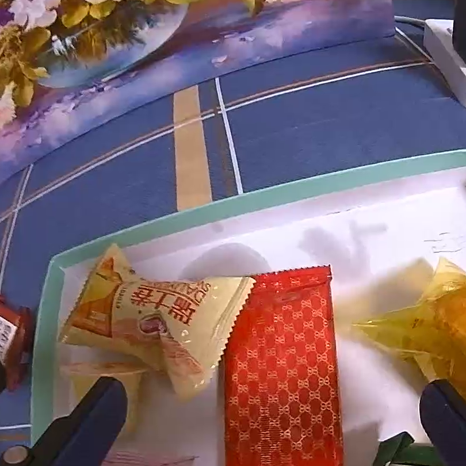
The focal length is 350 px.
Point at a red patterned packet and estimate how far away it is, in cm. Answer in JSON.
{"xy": [285, 440], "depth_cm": 14.6}
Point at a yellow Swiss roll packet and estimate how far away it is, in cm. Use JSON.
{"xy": [176, 326], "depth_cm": 15.6}
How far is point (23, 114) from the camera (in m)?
0.289
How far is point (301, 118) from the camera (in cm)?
25.7
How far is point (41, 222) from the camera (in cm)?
27.9
